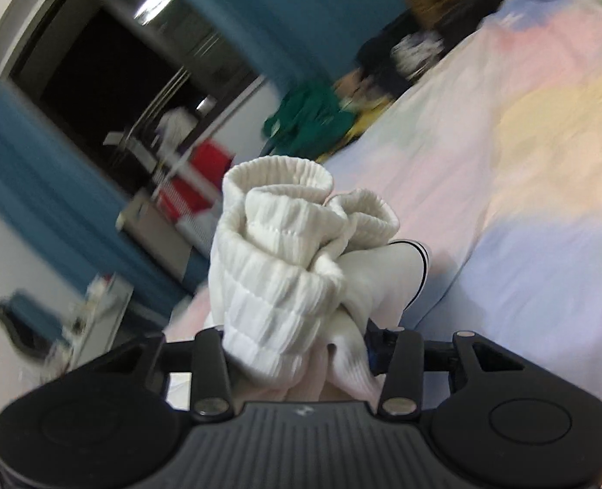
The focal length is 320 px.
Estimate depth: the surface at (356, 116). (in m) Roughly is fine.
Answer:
Approximately 1.28m.
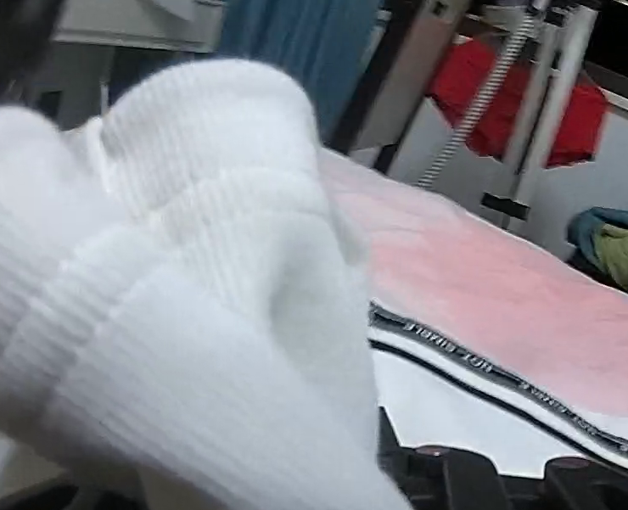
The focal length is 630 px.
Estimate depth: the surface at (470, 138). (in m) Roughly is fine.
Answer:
Approximately 1.39m.
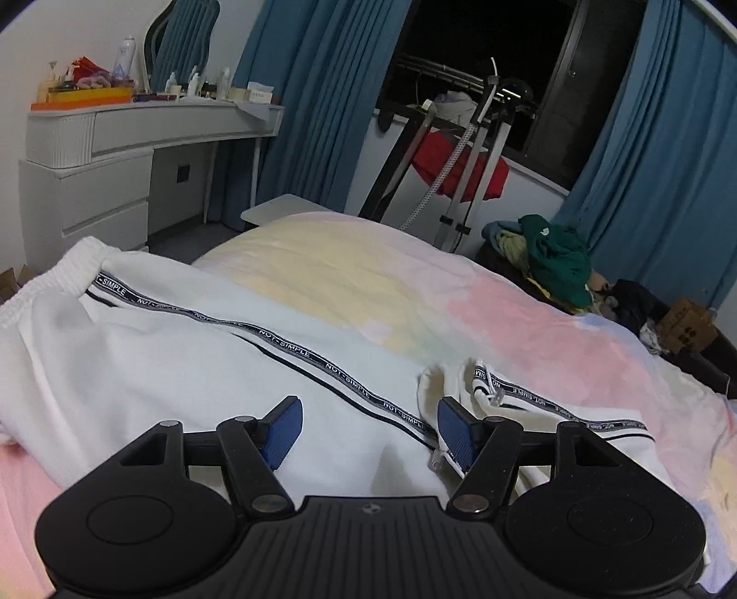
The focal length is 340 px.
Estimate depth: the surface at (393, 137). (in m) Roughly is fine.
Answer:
Approximately 1.64m.
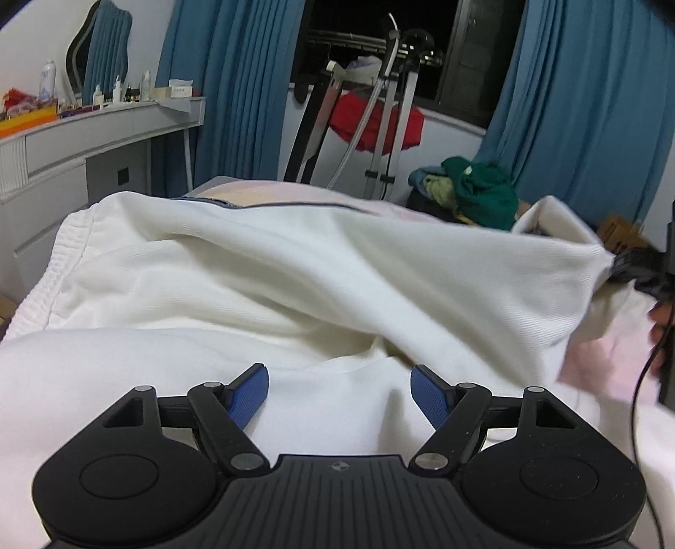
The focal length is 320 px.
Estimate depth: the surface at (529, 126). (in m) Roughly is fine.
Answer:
Approximately 1.29m.
